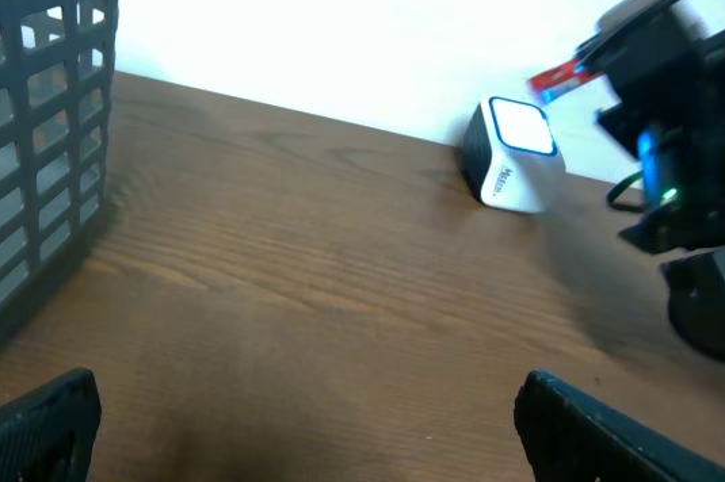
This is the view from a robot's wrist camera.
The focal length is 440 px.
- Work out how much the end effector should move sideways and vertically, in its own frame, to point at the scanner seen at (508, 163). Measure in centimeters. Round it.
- right 21 centimeters / down 6 centimeters
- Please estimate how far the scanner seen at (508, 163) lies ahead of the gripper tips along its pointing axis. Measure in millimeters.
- around 370 millimeters
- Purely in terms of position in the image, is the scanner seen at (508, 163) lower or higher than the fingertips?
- higher
